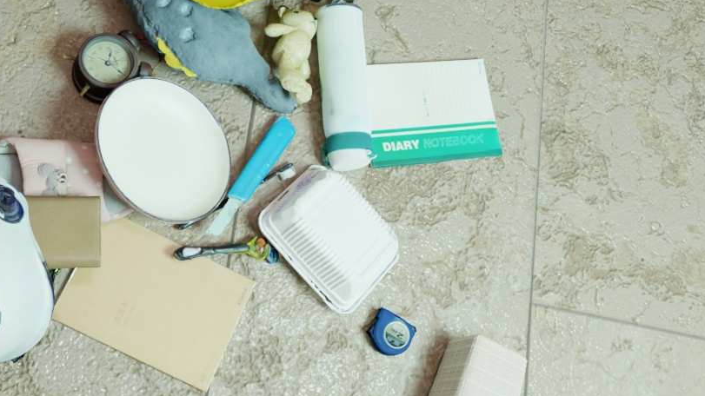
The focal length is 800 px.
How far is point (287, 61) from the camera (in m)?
1.029
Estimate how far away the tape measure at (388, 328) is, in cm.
103.5
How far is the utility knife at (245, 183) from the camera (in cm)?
103.2
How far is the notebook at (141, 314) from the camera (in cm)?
98.0
